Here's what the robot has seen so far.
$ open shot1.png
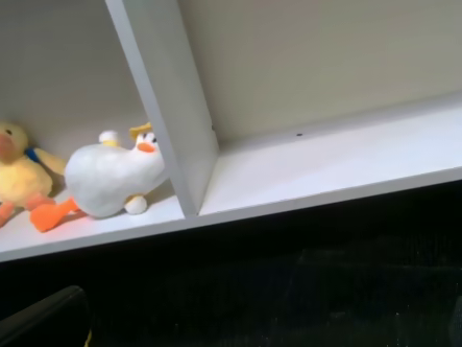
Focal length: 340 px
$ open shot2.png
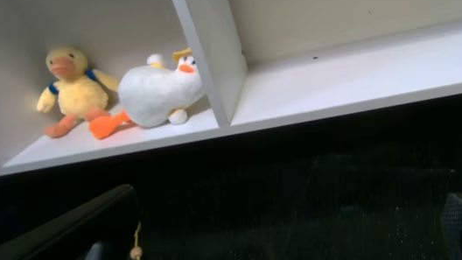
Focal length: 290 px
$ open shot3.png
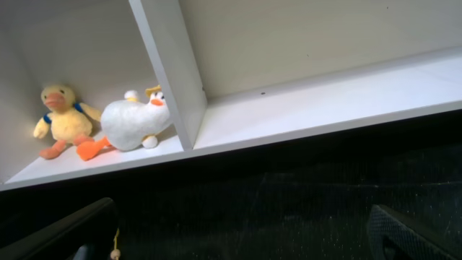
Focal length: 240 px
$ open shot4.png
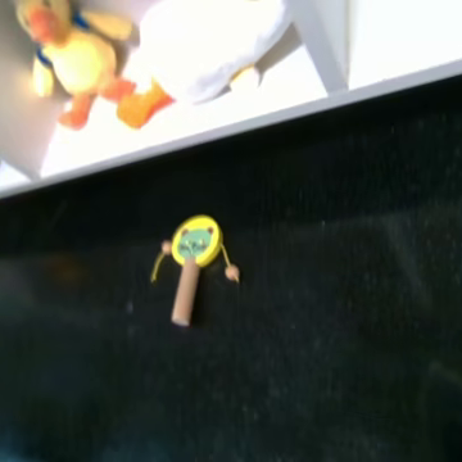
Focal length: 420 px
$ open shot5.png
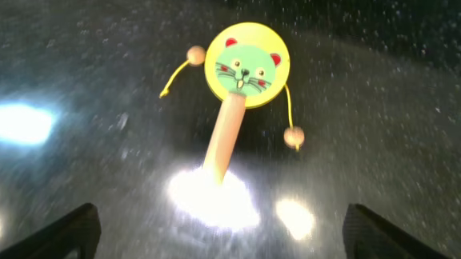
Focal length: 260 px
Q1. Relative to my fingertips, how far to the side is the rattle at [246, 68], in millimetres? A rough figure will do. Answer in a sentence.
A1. Compared with the fingertips, the rattle at [246, 68] sits off to the side by 24 mm right.

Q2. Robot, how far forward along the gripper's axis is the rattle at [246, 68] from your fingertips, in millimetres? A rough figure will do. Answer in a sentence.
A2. The remaining forward travel before the fingers are even with the rattle at [246, 68] is 80 mm.

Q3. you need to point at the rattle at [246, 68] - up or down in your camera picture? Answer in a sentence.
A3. To point straight at the rattle at [246, 68], the robot's hand shifts in its camera picture up.

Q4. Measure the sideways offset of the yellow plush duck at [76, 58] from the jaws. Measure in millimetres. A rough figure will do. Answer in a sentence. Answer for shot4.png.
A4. The lateral shift required before the jaws line up with the yellow plush duck at [76, 58] is 99 mm left.

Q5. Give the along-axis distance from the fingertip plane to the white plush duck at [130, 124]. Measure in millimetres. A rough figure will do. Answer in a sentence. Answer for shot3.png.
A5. The axial distance from the jaws to the white plush duck at [130, 124] is 224 mm.

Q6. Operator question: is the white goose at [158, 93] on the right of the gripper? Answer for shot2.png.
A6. No

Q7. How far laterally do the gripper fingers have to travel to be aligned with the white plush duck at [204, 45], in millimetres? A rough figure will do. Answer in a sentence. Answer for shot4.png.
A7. In the left-right direction, the white plush duck at [204, 45] is displaced from the claw by 19 mm right.

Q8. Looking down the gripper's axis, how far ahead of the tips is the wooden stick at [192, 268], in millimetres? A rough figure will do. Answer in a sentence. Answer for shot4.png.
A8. The approach-axis offset between the TCP and the wooden stick at [192, 268] is 240 mm.

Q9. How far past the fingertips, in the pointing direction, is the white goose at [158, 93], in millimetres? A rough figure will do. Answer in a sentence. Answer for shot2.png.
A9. Moving straight along its axis, the tool tip reaches the level of the white goose at [158, 93] after 224 mm.

